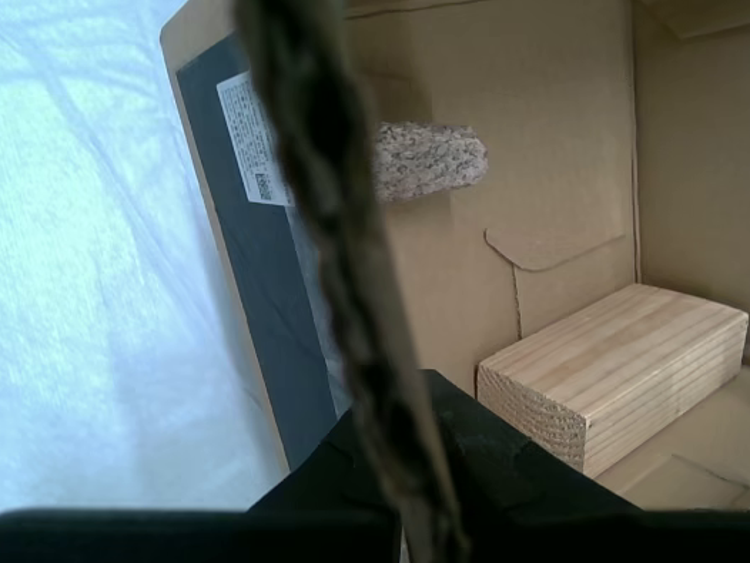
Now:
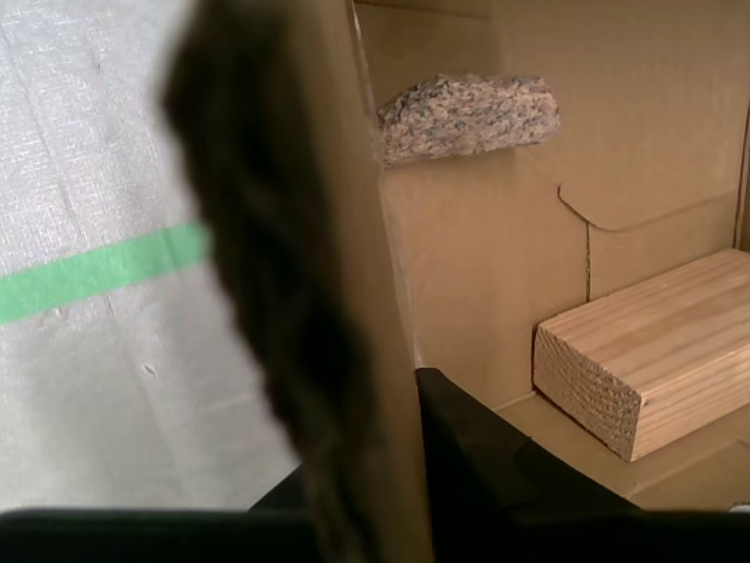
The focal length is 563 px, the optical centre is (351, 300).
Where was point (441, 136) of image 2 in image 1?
[385, 179]
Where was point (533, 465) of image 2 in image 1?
on the gripper
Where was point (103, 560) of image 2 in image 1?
on the gripper
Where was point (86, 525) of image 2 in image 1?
on the gripper
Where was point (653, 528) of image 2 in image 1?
on the gripper
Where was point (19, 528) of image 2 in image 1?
on the gripper
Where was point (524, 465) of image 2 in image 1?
on the gripper
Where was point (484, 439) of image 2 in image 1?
on the gripper
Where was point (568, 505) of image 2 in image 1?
on the gripper
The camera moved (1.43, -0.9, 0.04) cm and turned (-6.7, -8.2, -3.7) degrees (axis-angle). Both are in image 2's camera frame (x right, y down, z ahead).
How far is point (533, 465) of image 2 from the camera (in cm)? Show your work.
Same point in image 1: it moves with the camera, so can't triangulate
Depth by eye: about 6.6 cm
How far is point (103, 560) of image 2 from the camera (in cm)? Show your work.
Same point in image 1: it moves with the camera, so can't triangulate
Depth by eye: about 3.5 cm
